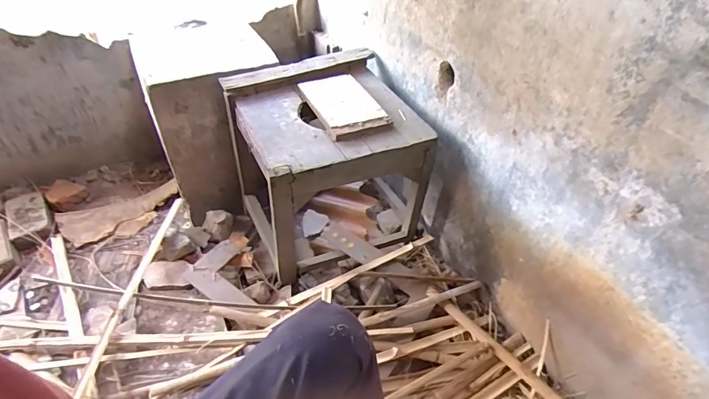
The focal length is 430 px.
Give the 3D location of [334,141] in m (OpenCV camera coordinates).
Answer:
(-0.049, -0.139, 1.031)

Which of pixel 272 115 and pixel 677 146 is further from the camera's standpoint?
pixel 272 115

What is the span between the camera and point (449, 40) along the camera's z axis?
3.284ft

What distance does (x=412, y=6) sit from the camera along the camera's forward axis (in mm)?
1067

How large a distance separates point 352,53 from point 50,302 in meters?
1.098

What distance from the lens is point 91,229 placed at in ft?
4.374

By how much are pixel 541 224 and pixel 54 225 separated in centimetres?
138.0

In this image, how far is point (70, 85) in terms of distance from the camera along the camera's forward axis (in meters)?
1.359

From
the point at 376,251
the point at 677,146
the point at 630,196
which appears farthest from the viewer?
the point at 376,251

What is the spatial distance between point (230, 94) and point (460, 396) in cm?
94.4

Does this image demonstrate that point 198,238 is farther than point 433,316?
Yes

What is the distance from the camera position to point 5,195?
1414 mm

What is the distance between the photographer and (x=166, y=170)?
152.2 cm

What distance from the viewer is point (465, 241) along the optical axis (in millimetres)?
1180

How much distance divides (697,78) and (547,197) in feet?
1.146

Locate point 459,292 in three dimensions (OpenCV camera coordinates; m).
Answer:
(0.282, 0.250, 1.148)

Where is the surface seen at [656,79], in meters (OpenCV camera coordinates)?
(0.439, -0.175, 0.622)

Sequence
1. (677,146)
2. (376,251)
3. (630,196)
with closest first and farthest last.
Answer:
(677,146) → (630,196) → (376,251)

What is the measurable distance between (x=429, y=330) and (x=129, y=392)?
2.354ft

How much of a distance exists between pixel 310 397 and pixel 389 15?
1.032m

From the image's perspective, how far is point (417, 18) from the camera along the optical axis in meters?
1.073

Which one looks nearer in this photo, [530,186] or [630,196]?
[630,196]

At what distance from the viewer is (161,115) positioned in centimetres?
121.2
